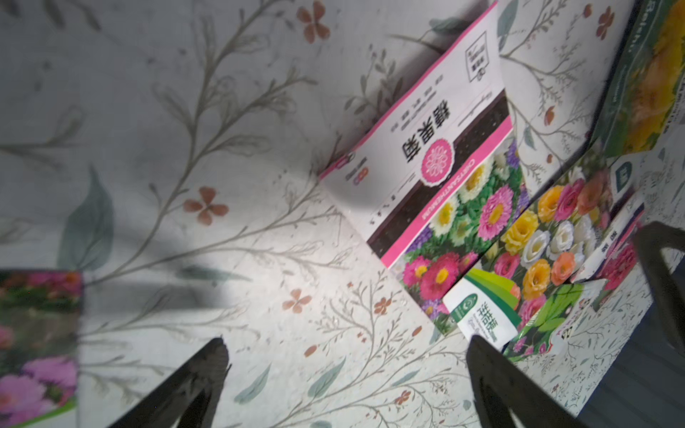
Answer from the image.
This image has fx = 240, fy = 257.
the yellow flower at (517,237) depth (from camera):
18.7 centimetres.
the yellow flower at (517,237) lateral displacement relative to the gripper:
Right: 13.6 centimetres.
